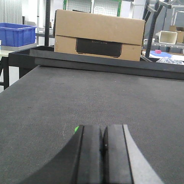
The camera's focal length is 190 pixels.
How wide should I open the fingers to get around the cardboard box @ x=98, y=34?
Approx. 21 cm.
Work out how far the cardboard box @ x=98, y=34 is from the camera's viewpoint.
Approx. 94 cm.
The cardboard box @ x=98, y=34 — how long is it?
Approx. 44 cm.
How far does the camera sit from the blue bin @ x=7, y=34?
Approx. 137 cm.
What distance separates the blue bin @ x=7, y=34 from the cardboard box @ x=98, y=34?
Approx. 79 cm.
